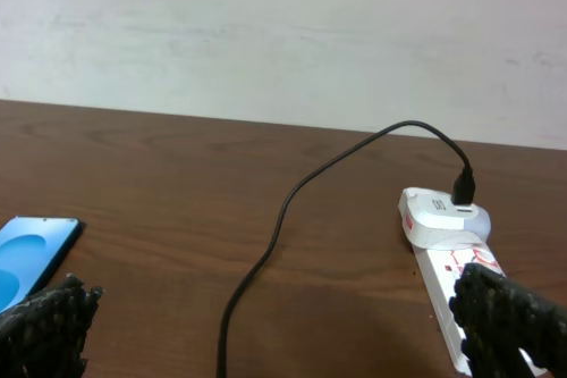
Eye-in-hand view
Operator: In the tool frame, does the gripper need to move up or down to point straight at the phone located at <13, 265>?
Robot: down
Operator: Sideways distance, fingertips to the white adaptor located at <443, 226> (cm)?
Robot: right: 15.6 cm
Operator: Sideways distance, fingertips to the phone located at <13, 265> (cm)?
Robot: left: 21.7 cm
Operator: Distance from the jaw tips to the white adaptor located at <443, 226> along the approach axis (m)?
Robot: approx. 0.196 m
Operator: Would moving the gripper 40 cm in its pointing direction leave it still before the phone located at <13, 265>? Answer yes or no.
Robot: no
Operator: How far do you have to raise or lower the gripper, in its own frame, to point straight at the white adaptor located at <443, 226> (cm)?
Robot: down: 10.2 cm
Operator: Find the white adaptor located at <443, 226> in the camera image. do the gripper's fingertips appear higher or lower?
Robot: lower
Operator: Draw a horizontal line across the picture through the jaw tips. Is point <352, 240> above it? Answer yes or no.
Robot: yes
